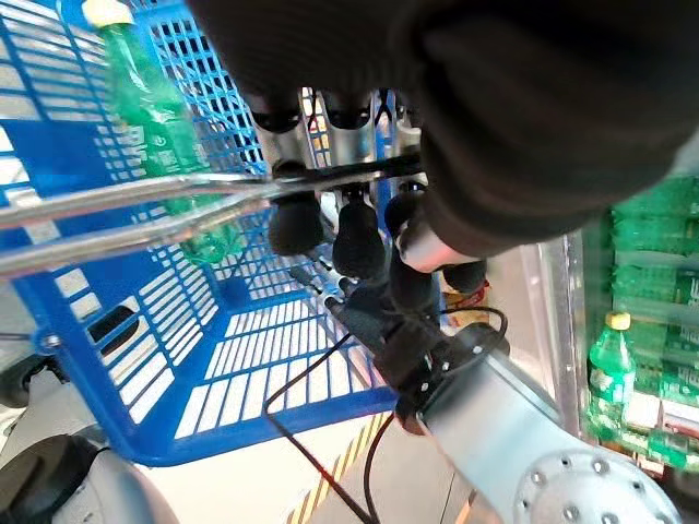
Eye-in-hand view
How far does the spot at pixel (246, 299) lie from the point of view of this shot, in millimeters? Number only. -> 480
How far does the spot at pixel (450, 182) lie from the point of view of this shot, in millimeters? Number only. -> 68
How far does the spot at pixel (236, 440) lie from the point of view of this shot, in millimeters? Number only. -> 298
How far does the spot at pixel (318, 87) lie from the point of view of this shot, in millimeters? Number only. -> 75
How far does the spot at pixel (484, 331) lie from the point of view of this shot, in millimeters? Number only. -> 199
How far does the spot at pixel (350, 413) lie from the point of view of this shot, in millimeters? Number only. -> 291
